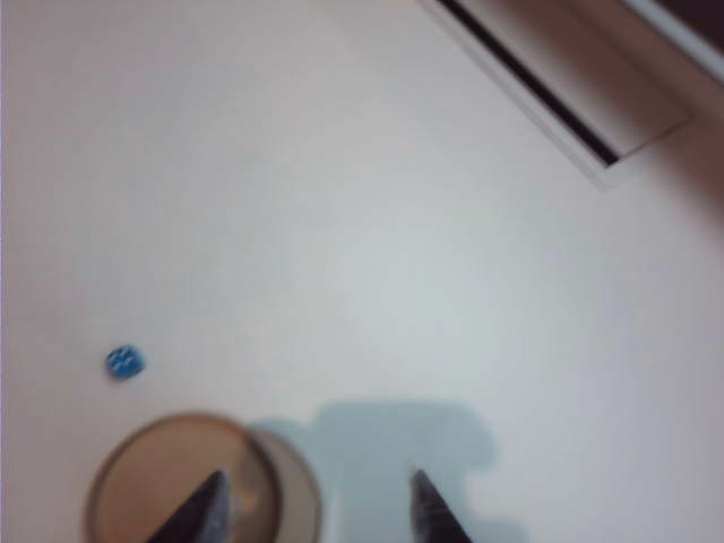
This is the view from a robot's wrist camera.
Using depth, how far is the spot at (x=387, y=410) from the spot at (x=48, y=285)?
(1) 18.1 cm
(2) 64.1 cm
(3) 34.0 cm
(1) 18.1 cm

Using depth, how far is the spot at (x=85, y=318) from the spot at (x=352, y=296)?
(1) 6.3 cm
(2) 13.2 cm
(2) 13.2 cm

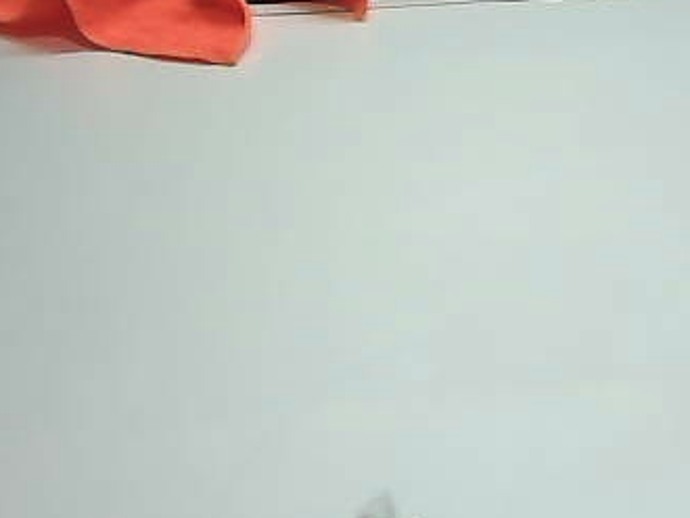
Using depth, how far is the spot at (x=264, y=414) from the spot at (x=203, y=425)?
1.8 cm

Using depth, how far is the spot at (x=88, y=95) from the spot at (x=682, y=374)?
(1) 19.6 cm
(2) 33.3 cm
(2) 33.3 cm

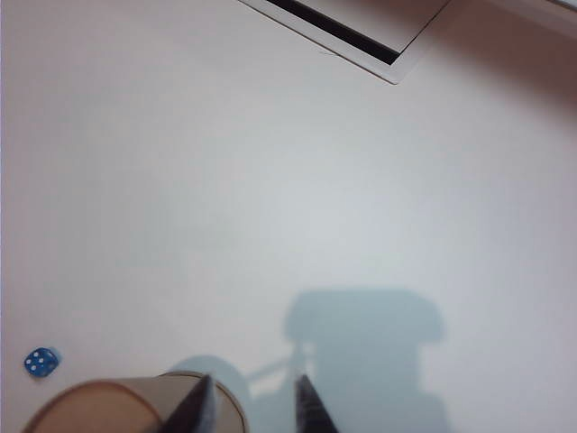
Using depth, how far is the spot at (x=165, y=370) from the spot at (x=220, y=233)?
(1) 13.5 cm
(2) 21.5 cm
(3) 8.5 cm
(3) 8.5 cm

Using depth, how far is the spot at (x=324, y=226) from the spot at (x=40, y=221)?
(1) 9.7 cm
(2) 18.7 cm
(2) 18.7 cm

